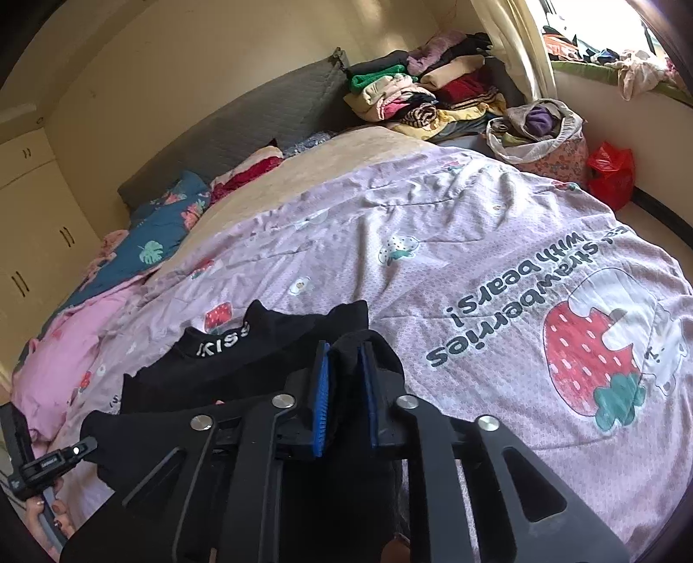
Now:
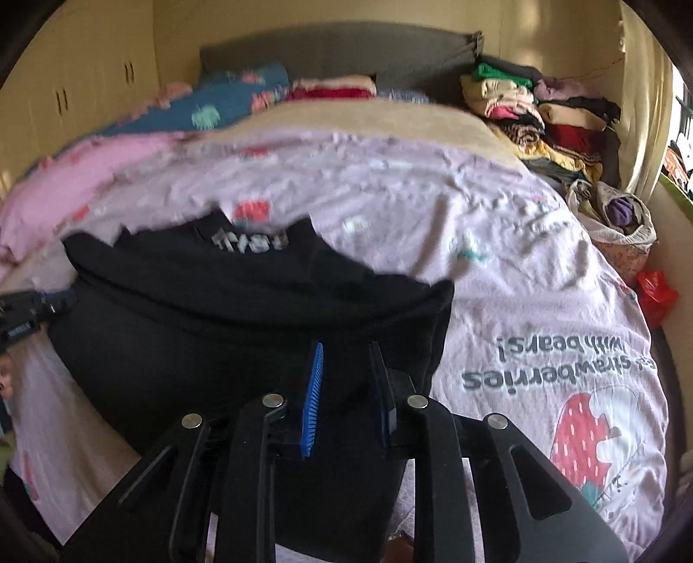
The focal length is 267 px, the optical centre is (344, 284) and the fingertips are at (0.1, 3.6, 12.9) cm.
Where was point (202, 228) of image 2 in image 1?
[186, 348]
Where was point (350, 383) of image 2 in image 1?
[342, 409]
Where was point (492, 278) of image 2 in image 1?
[423, 263]
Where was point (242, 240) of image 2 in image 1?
[218, 343]
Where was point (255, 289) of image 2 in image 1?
[237, 374]
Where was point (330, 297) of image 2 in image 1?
[294, 353]
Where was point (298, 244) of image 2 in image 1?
[257, 324]
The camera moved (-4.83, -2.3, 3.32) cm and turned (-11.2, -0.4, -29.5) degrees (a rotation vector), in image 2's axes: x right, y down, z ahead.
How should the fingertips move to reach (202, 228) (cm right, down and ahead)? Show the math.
In image 1: (186, 348)
Lens distortion: too large to triangulate
Estimated depth ≈ 28.4 cm
Right of the camera ≈ -17.1 cm
Down from the camera ≈ -6.7 cm
Offset = (right, down, depth) − fingertips = (-17.1, -6.7, 28.4) − (0.1, 3.6, 12.9) = (-17.2, -10.3, 15.5) cm
Between the fingers? no
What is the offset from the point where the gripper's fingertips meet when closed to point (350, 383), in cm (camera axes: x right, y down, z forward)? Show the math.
In image 1: (342, 409)
Lens distortion: too large to triangulate
Estimated depth ≈ 15.6 cm
Right of the camera ≈ 0.4 cm
Down from the camera ≈ 6.1 cm
Offset = (right, down, depth) − fingertips = (0.4, 6.1, 15.6) − (0.1, 3.6, 12.9) = (0.3, 2.5, 2.7) cm
Between the fingers? no
